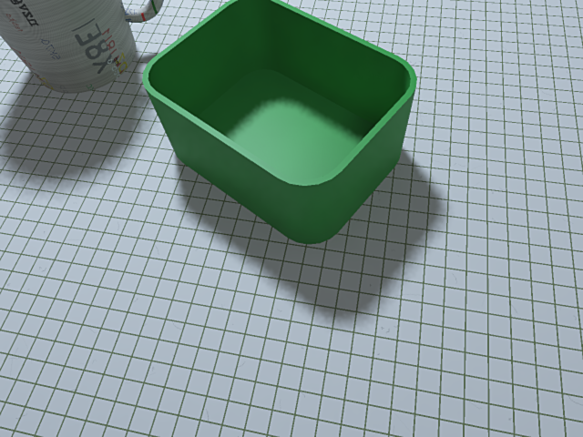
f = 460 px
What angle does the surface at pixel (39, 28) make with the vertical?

around 4°

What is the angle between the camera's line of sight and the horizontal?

around 60°

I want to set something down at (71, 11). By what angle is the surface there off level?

around 86°

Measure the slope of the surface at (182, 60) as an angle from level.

around 90°

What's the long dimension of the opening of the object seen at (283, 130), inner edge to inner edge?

around 132 mm

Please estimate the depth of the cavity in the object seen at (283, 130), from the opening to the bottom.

around 60 mm

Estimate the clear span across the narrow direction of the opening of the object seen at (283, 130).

around 99 mm

